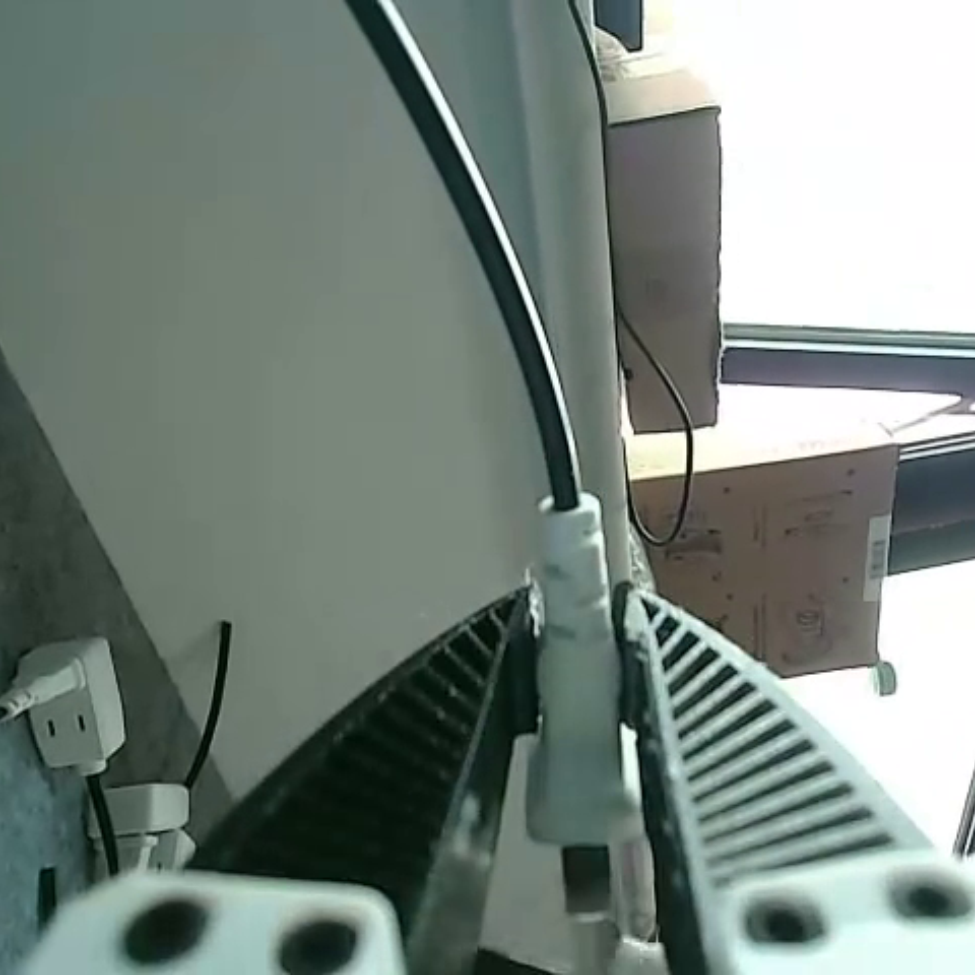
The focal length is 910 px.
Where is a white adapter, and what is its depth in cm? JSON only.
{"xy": [76, 726], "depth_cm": 37.1}
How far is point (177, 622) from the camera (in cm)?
49.2
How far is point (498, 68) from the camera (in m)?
0.353
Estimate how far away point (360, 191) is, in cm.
38.0
